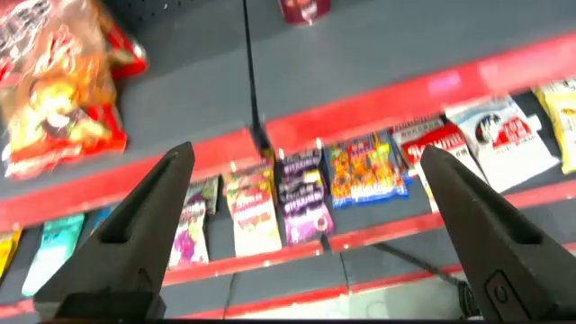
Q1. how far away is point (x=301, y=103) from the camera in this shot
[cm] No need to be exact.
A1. approx. 31 centimetres

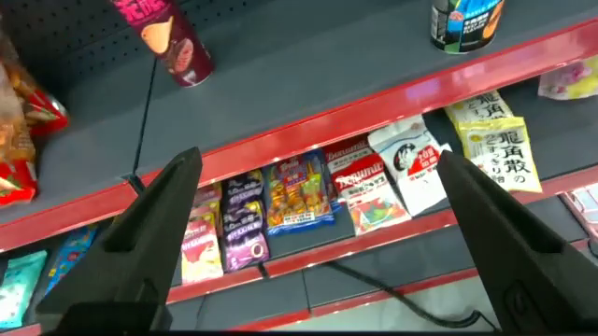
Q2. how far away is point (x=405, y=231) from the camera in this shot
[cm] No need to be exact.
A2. approx. 69 centimetres

